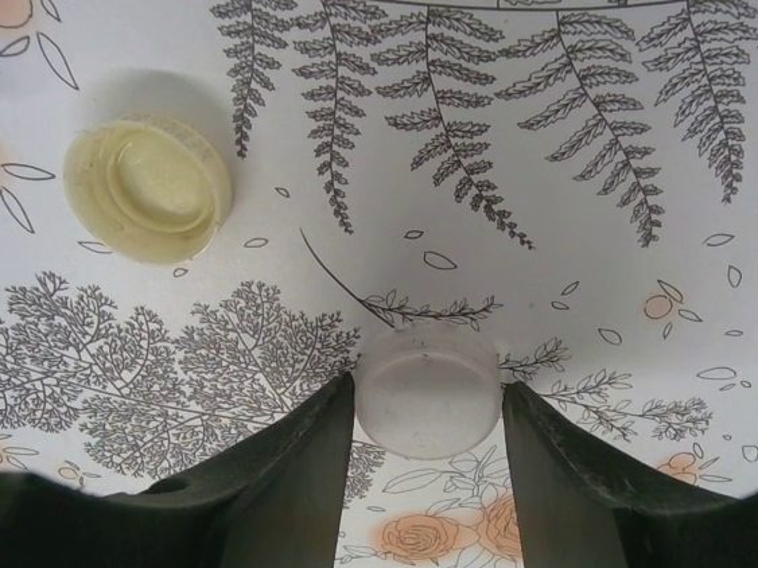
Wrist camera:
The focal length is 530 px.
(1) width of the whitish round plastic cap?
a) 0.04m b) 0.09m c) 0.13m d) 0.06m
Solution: a) 0.04m
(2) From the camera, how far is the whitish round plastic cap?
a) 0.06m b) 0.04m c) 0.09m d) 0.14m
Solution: d) 0.14m
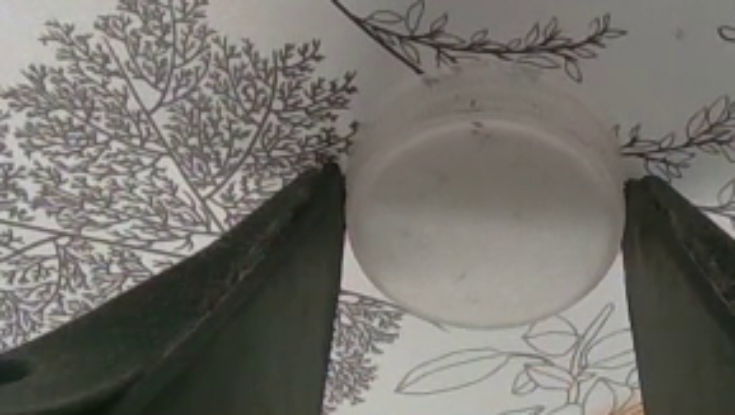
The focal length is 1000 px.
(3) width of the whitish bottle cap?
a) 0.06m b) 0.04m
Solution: b) 0.04m
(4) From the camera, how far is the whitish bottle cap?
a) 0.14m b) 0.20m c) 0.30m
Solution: a) 0.14m
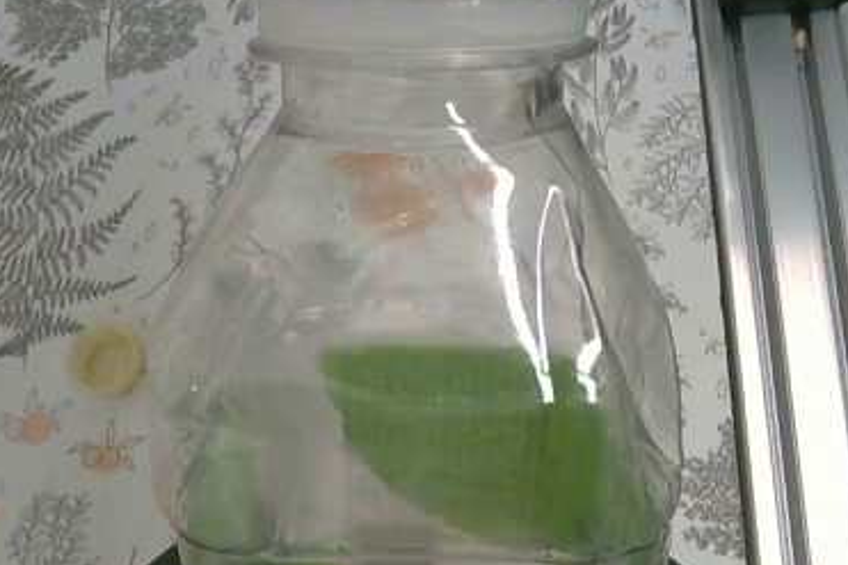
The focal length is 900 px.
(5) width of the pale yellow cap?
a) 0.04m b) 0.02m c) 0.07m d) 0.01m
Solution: a) 0.04m
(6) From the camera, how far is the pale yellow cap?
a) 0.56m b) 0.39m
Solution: b) 0.39m
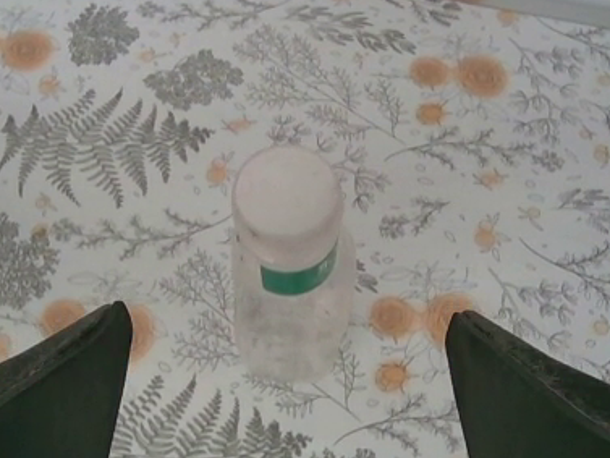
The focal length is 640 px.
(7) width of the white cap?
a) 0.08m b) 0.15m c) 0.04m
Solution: c) 0.04m
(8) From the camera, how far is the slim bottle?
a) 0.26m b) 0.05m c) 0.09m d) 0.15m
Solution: a) 0.26m
